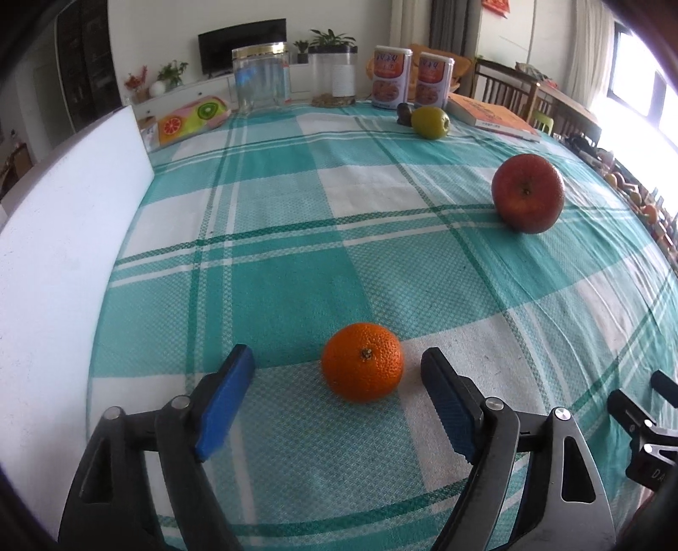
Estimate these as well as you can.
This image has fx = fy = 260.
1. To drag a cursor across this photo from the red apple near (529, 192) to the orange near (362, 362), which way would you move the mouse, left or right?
left
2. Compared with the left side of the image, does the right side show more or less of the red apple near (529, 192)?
more
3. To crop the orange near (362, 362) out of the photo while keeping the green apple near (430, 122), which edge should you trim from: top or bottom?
bottom
